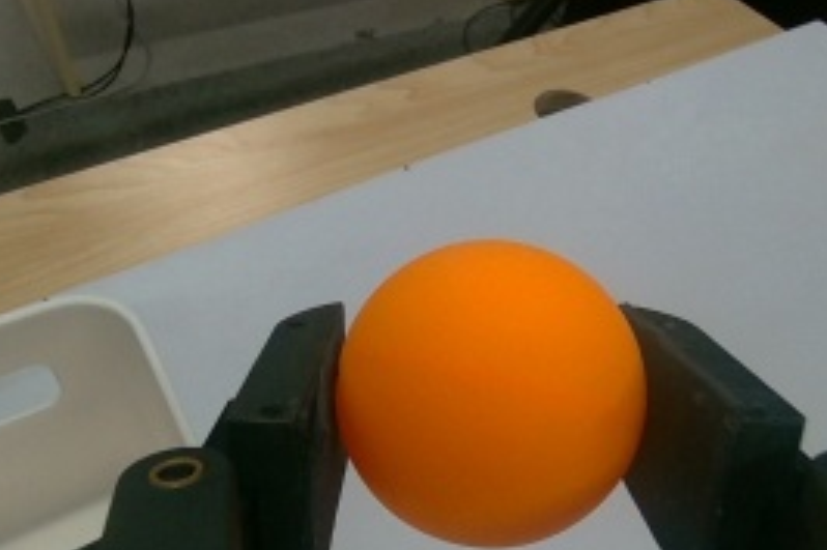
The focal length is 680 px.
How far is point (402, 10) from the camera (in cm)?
177.8
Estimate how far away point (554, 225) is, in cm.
37.5
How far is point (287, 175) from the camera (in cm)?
40.9
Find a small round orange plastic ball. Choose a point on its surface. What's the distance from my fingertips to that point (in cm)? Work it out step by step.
Where the fingertips would meet: pixel (470, 363), depth ≈ 11.2 cm
Small round orange plastic ball: pixel (489, 368), depth ≈ 8.3 cm
Ahead = object depth − fingertip depth = 8.3 − 11.2 = -2.9 cm
Right of the fingertips ≈ 0.0 cm
Down from the fingertips ≈ 0.0 cm
Total distance = √(ahead² + right² + down²) = √((-2.9)² + 0.0² + 0.0²) = 2.9 cm
